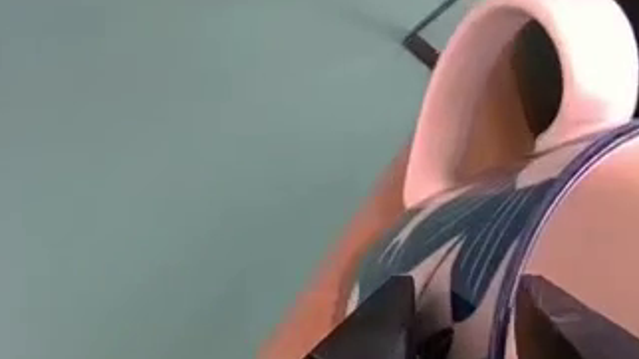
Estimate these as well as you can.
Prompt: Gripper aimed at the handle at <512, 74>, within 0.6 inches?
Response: Nope

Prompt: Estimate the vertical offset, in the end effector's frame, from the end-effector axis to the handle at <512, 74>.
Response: Up 1.3 inches

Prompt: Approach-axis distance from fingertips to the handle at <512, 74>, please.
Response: 1.7 inches

